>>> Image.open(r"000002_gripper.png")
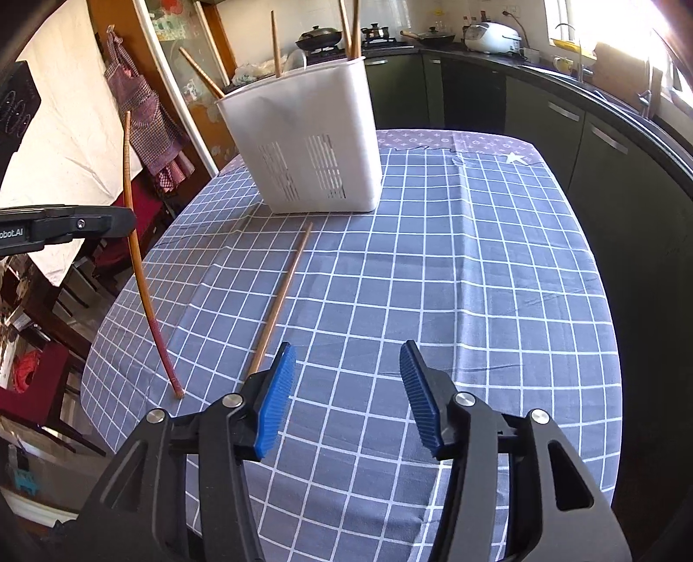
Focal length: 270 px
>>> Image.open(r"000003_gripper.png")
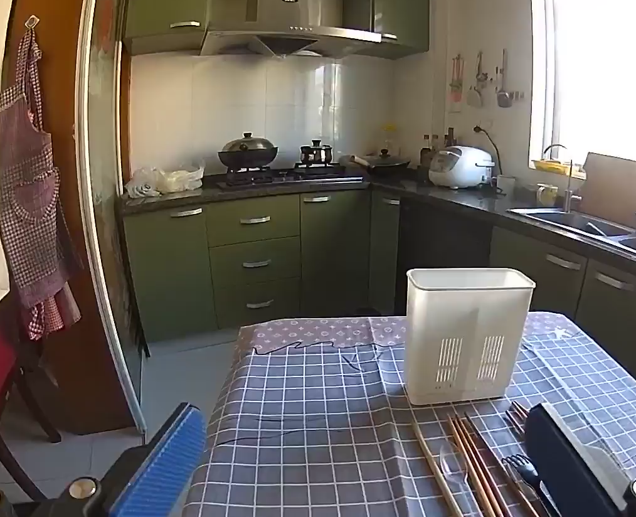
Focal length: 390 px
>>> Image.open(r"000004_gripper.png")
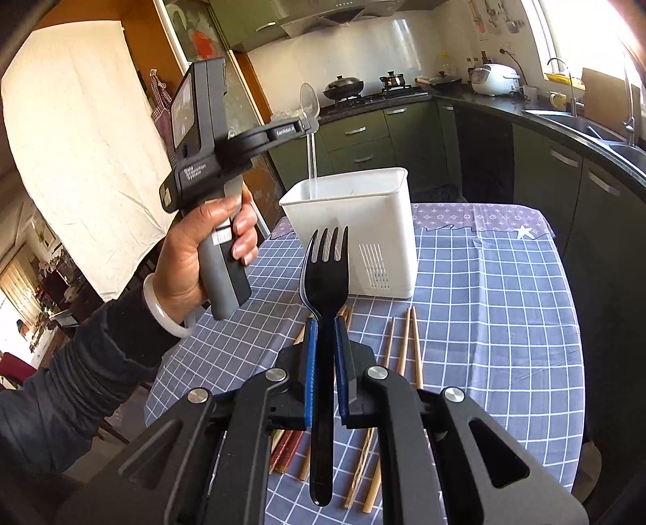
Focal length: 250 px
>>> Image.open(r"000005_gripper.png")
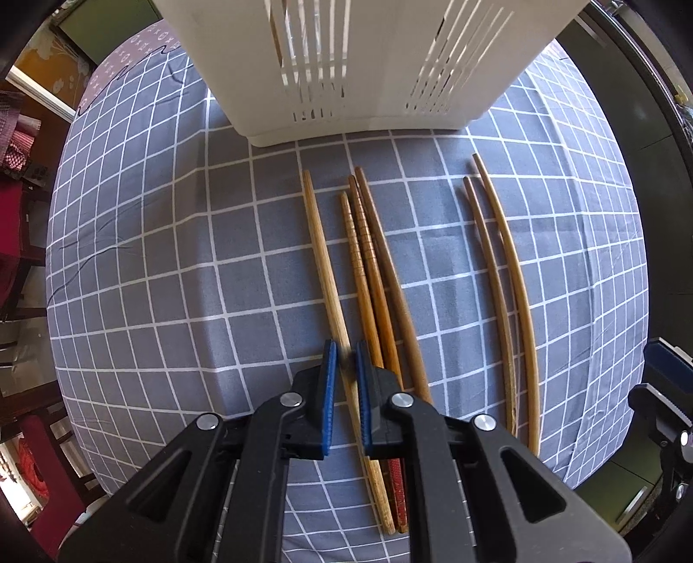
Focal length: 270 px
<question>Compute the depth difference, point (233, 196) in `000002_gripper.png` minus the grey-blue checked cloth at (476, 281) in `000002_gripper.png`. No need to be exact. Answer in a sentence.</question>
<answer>The range offset of point (233, 196) in `000002_gripper.png` beyond the grey-blue checked cloth at (476, 281) in `000002_gripper.png` is 7 inches.</answer>
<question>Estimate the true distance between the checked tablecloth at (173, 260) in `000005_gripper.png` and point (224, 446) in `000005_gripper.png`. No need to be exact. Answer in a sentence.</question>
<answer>A string stretched from the checked tablecloth at (173, 260) in `000005_gripper.png` to point (224, 446) in `000005_gripper.png` would measure 4 inches.</answer>
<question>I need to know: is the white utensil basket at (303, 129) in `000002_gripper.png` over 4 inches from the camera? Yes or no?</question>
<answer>Yes.</answer>
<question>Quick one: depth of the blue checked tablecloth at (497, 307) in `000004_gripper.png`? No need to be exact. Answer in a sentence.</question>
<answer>Looking through the camera, the blue checked tablecloth at (497, 307) in `000004_gripper.png` is about 10 inches away.</answer>
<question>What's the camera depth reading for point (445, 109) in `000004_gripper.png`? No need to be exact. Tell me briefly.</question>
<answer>From the lens, point (445, 109) in `000004_gripper.png` is about 48 inches away.</answer>
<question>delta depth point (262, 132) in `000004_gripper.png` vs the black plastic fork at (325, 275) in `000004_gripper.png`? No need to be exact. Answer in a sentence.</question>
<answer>With the black plastic fork at (325, 275) in `000004_gripper.png` set to zero depth, point (262, 132) in `000004_gripper.png` sits at 1 inch.</answer>
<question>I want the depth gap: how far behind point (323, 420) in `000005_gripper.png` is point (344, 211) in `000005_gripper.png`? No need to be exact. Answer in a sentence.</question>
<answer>The front-to-back separation from point (323, 420) in `000005_gripper.png` back to point (344, 211) in `000005_gripper.png` is 2 inches.</answer>
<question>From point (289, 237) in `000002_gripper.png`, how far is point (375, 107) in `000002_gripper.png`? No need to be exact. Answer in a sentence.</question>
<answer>In the real scene, point (289, 237) in `000002_gripper.png` and point (375, 107) in `000002_gripper.png` are separated by 66 inches, point to point.</answer>
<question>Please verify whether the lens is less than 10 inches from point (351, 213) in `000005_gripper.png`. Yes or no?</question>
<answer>Yes.</answer>
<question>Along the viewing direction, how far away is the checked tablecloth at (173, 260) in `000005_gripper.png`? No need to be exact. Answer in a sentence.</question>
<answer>From where the picture was taken, the checked tablecloth at (173, 260) in `000005_gripper.png` is about 5 inches away.</answer>
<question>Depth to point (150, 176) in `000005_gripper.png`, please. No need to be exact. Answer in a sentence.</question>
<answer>In camera coordinates, point (150, 176) in `000005_gripper.png` has a depth of 5 inches.</answer>
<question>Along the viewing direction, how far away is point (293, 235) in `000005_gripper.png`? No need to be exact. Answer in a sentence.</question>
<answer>The distance between the lens and point (293, 235) in `000005_gripper.png` is 5 inches.</answer>
